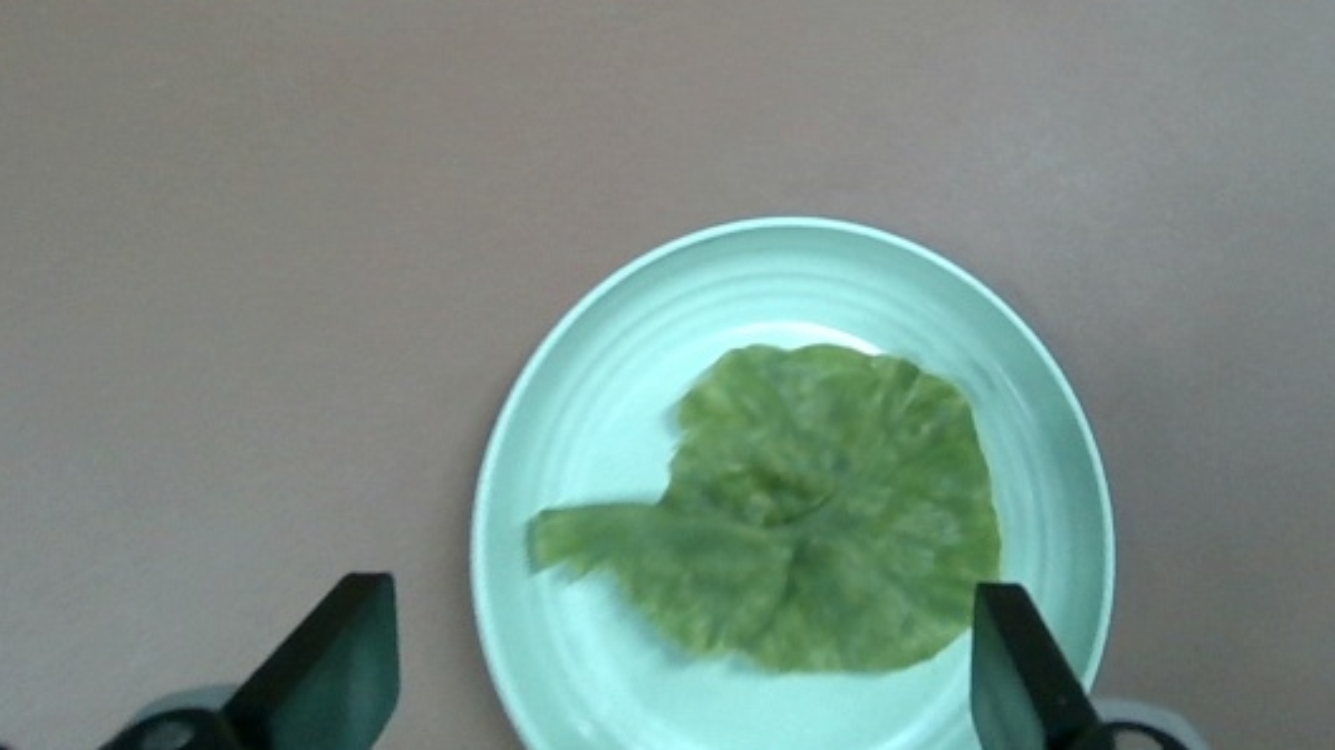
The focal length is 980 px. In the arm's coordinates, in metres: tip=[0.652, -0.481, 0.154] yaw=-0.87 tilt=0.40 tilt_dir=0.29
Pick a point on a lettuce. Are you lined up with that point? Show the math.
Lettuce: pixel (803, 511)
Where the gripper would land: (641, 590)
Offset right in the picture ~ 0.052 m
Offset up in the picture ~ 0.023 m
Picture right, in the arm's axes = (cos(yaw), sin(yaw)) = (cos(-0.87), sin(-0.87)) = (0.645, -0.764)
Picture up, in the arm's axes = (-sin(yaw), cos(yaw)) = (0.764, 0.645)
Move = offset right * picture right + offset up * picture up = 0.052 * (0.645, -0.764) + 0.023 * (0.764, 0.645) = (0.051, -0.025) m
Target = tip + move = (0.652, -0.481) + (0.051, -0.025) = (0.703, -0.506) m
Distance to move = sqrt(0.051**2 + (-0.025)**2) = 0.057 m
Lined up (within 0.02 m)? 0.057 >= 0.02, so no
